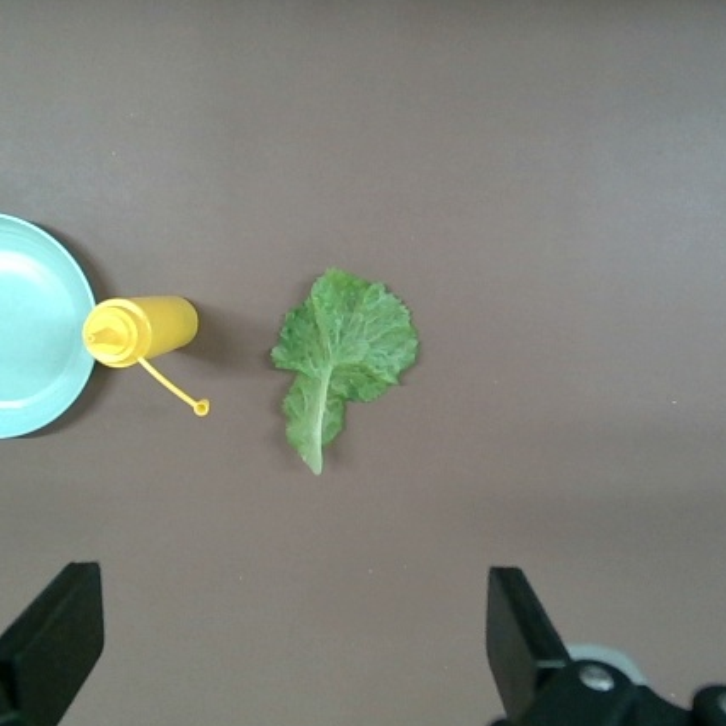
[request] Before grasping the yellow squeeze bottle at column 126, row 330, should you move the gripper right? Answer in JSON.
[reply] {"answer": false}
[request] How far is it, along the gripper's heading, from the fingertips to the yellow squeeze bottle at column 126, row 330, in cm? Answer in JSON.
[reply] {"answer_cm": 28.2}
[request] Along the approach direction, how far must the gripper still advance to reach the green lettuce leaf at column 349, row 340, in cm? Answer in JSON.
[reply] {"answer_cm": 41.2}
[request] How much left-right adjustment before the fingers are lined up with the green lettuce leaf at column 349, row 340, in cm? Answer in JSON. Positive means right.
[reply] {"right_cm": 1.9}
